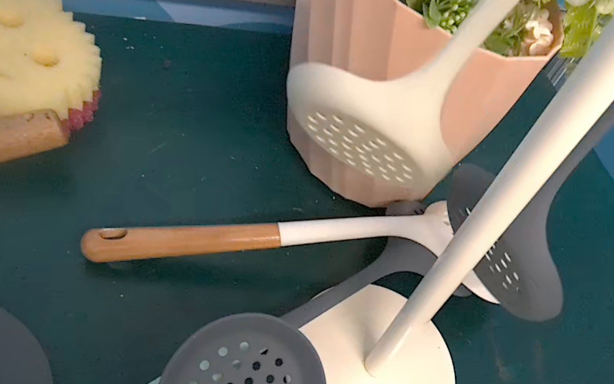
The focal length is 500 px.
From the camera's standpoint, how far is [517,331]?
426mm

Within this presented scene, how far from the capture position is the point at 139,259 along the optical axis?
1.236 ft

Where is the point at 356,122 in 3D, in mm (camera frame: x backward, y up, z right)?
(-348, 41, 35)

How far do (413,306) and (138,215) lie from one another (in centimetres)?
21.1

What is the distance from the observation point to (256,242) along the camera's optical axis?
36.7 cm

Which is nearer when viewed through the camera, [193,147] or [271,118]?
[193,147]

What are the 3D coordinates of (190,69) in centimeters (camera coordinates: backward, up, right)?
(-49.7, 9.3, -9.3)

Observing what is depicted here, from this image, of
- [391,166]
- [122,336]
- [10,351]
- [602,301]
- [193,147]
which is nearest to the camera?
[10,351]

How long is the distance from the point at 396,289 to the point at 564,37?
0.22m

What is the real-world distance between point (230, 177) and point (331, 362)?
165 millimetres

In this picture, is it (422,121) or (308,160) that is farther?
(308,160)

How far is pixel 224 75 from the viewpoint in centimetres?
50.4

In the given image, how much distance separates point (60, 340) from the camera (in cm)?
33.3

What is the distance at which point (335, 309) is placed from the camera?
385 mm

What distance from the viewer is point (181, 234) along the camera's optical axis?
36.4 cm

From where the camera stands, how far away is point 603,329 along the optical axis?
0.46m

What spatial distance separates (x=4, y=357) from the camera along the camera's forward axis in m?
0.32

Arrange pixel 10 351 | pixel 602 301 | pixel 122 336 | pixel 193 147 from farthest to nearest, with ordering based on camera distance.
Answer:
pixel 602 301
pixel 193 147
pixel 122 336
pixel 10 351

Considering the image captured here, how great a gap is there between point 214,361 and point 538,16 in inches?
12.35

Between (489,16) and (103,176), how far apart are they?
0.29 meters

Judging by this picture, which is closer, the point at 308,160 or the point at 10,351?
the point at 10,351

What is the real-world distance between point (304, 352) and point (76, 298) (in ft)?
0.48

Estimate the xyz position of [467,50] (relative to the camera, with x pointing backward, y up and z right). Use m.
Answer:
(-0.279, 0.071, 0.088)
